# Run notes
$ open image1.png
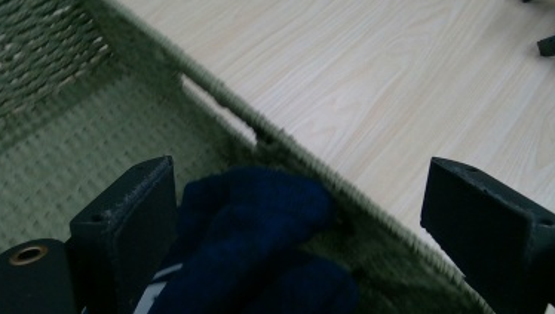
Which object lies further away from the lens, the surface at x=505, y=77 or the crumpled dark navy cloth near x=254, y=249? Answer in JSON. {"estimate": "surface at x=505, y=77"}
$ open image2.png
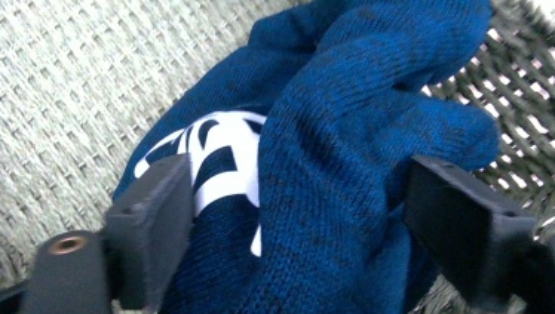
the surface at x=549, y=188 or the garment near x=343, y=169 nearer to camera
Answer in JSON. {"estimate": "garment near x=343, y=169"}
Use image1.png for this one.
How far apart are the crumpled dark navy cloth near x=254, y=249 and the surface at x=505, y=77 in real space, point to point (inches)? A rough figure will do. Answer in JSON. {"estimate_in": 14}
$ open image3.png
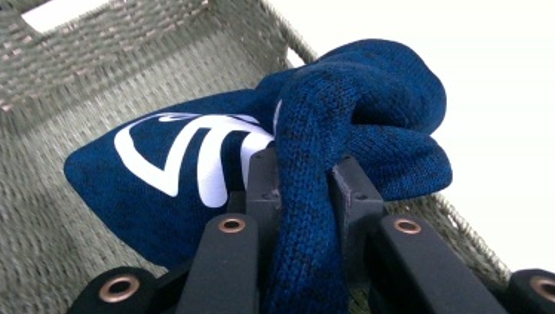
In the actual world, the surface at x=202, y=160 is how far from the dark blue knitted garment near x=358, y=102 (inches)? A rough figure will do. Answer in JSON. {"estimate_in": 3}
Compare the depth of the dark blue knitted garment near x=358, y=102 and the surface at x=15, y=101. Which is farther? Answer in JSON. {"estimate": "surface at x=15, y=101"}
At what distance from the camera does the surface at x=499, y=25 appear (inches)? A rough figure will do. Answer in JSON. {"estimate_in": 16}
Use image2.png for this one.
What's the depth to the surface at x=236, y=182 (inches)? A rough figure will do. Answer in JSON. {"estimate_in": 4}
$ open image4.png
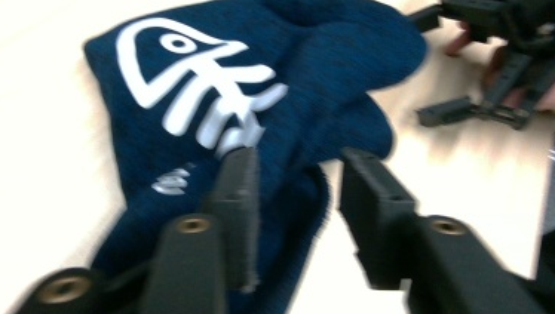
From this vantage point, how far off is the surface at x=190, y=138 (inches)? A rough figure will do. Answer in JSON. {"estimate_in": 7}
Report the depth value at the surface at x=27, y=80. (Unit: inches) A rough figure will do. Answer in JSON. {"estimate_in": 8}
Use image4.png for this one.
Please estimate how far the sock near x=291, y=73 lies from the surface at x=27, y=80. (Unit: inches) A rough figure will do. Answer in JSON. {"estimate_in": 7}
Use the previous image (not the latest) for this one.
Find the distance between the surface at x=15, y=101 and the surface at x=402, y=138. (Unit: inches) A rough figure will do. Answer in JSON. {"estimate_in": 15}
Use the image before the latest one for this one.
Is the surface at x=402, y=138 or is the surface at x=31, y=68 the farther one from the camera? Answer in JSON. {"estimate": "surface at x=31, y=68"}
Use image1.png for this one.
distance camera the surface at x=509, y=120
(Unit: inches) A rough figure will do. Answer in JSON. {"estimate_in": 13}
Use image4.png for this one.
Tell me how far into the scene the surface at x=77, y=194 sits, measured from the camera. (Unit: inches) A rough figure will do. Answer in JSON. {"estimate_in": 7}
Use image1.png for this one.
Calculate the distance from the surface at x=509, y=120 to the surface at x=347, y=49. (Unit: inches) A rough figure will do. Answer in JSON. {"estimate_in": 7}
